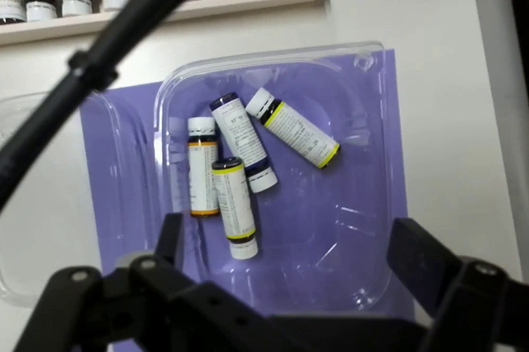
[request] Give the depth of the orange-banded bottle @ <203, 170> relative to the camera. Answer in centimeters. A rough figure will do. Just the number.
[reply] 29
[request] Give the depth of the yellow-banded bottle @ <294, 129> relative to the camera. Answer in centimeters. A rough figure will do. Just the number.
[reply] 29
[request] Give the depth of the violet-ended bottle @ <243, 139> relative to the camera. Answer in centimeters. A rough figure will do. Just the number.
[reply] 29
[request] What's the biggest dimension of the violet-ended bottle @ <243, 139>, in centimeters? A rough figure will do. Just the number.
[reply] 8
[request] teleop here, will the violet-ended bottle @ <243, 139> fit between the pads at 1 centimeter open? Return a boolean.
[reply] False
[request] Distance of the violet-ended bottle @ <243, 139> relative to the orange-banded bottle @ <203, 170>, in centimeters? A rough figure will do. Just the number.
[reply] 4
